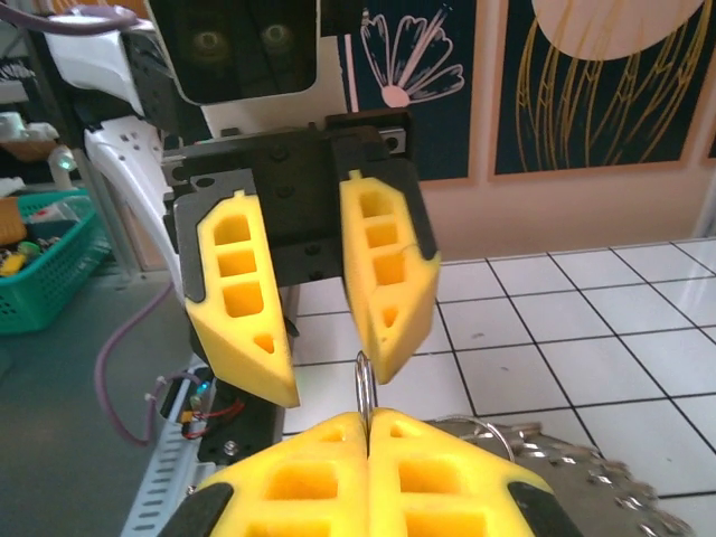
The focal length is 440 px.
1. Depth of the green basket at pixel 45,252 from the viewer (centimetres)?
65.1 centimetres
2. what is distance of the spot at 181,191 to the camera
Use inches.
6.4 inches
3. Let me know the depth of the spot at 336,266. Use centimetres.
19.4 centimetres
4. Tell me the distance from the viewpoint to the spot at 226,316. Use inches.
4.8 inches
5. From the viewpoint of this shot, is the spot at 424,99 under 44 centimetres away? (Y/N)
N
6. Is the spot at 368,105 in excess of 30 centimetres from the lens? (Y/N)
Y
